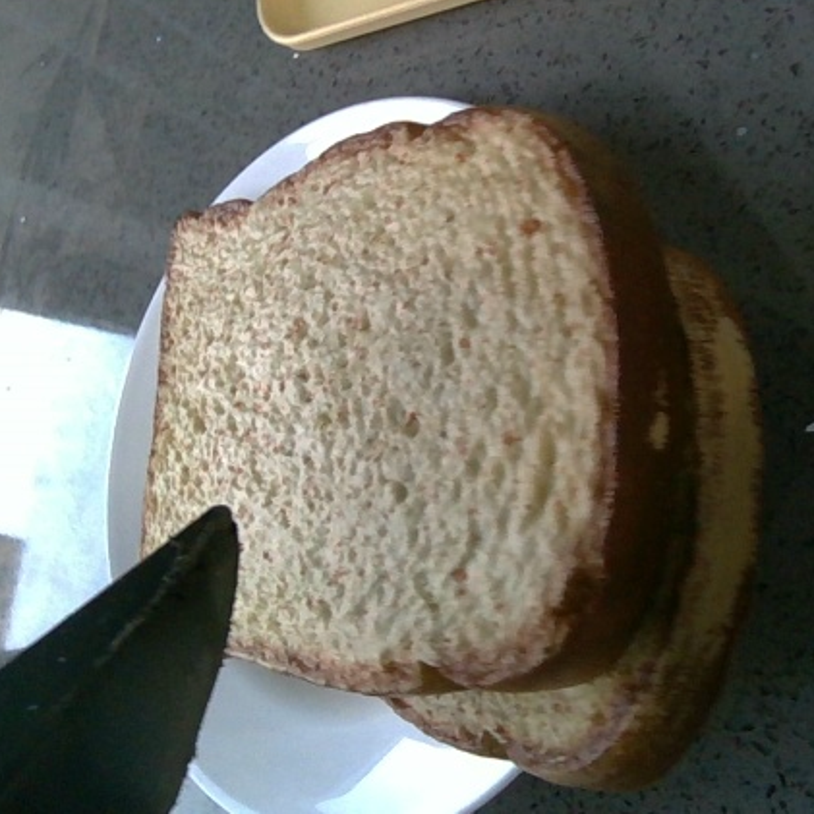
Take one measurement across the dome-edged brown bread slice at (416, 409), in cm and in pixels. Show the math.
Real span ≈ 10.0 cm
Endpoints: (416, 126), (416, 691)
Span in the image = 691 - 126 = 565 px
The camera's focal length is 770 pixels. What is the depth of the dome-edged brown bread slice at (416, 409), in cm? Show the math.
Depth = focal length · real span / span in the image = 770 · 10.0 / 565 = 13.6 cm
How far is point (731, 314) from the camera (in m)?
0.131
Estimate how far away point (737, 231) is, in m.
0.182
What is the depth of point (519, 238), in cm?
12.2
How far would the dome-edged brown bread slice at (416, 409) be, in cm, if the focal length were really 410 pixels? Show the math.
Depth = focal length · real span / span in the image = 410 · 10.0 / 565 = 7.3 cm
